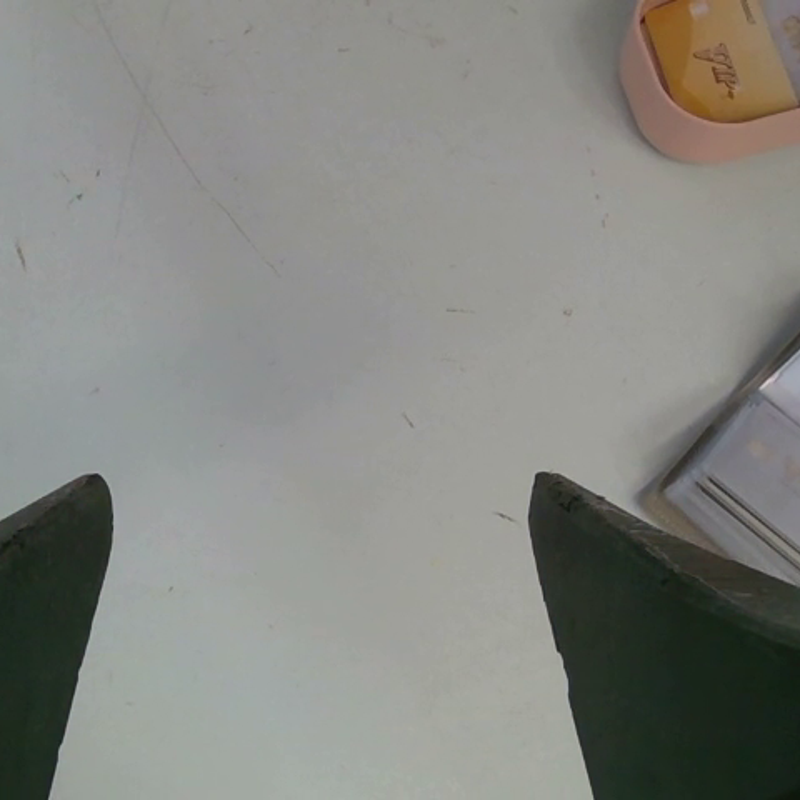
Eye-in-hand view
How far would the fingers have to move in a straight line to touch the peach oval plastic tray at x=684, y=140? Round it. ~34 cm
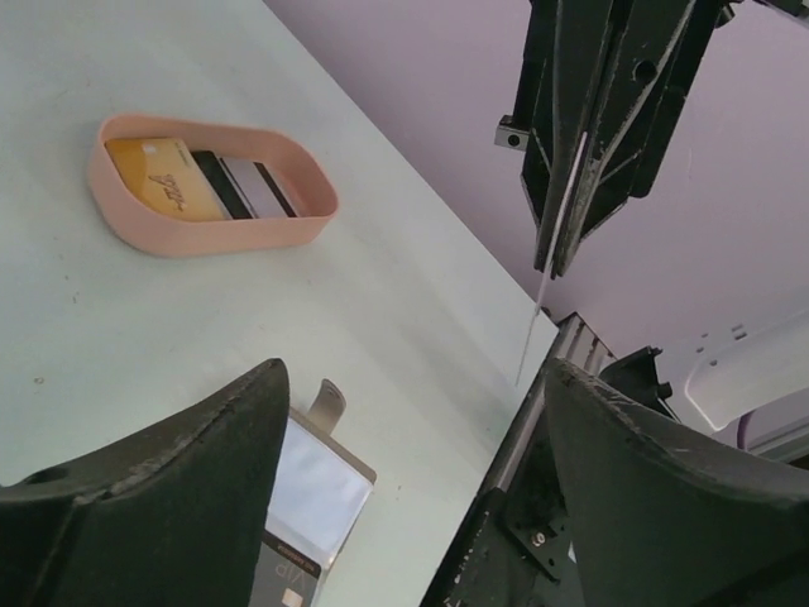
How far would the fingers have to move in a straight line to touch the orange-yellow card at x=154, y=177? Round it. ~31 cm
